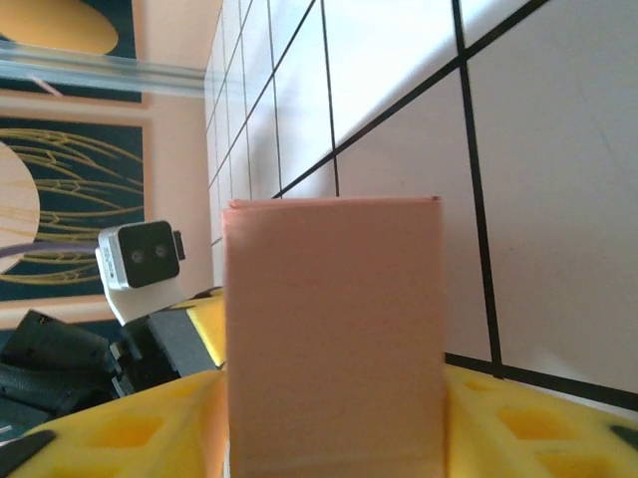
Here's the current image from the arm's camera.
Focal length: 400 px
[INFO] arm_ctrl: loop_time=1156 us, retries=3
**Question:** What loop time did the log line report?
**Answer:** The reported loop time was 1156 us.

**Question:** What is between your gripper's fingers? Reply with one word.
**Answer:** Box

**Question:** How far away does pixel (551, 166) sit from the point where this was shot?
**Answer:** The depth is 10.1 centimetres.

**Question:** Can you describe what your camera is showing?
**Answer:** Yellow gripper fingers are on either side of a plain pinkish-orange box, with a white tiled surface with dark lines behind it and another camera and framed pictures off to the left.

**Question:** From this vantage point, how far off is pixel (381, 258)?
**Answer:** Looks like 7.7 centimetres.

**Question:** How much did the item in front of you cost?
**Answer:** I can't tell its price.

